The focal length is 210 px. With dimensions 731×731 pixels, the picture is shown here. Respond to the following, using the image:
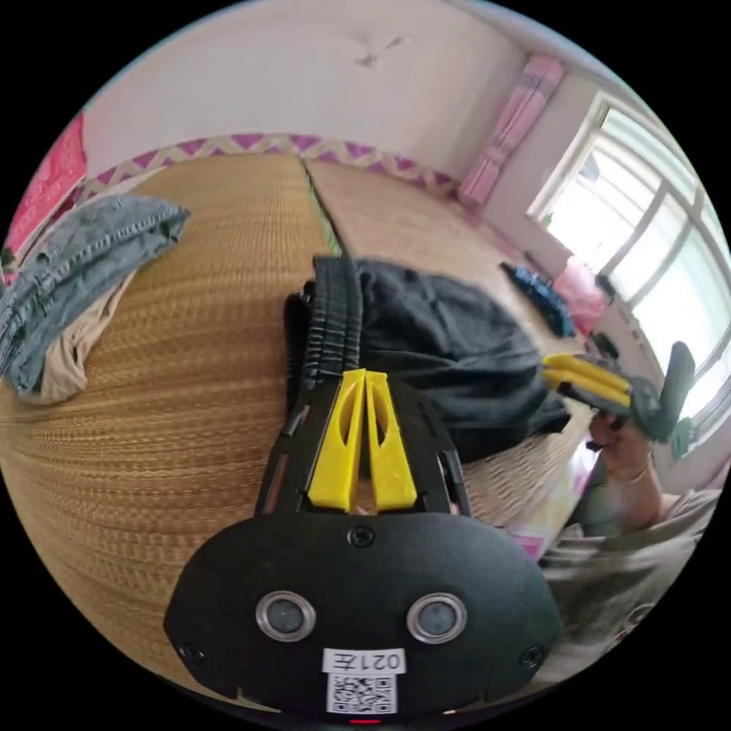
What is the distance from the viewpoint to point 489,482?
0.307 meters

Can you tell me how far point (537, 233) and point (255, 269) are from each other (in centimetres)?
259.9

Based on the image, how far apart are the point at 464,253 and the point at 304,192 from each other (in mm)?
757

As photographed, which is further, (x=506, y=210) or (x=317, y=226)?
(x=506, y=210)

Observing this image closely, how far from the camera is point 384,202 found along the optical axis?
93.1 centimetres

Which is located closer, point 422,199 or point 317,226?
point 317,226

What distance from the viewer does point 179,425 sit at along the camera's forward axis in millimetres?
194

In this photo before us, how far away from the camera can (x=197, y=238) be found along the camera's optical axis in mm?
364

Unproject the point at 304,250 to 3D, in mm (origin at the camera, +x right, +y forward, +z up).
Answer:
(-150, 441, 281)

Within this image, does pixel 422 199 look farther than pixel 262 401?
Yes

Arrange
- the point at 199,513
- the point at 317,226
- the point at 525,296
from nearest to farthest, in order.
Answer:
the point at 199,513 < the point at 317,226 < the point at 525,296

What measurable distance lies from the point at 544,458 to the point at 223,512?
1.977 feet

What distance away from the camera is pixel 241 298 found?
1.037 ft

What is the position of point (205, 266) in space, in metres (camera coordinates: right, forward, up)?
(-0.330, 0.328, 0.212)

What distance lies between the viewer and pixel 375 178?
1368mm

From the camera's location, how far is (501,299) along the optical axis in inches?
27.59

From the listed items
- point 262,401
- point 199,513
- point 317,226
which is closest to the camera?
point 199,513

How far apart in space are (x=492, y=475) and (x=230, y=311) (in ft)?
1.714

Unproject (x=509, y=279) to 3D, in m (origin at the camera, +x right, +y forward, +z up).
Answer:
(0.710, 0.892, 0.465)

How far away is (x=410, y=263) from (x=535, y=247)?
2.134 m

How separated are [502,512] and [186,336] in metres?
0.584

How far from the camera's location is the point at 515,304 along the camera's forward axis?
74.6 centimetres

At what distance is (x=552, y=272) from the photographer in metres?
1.536
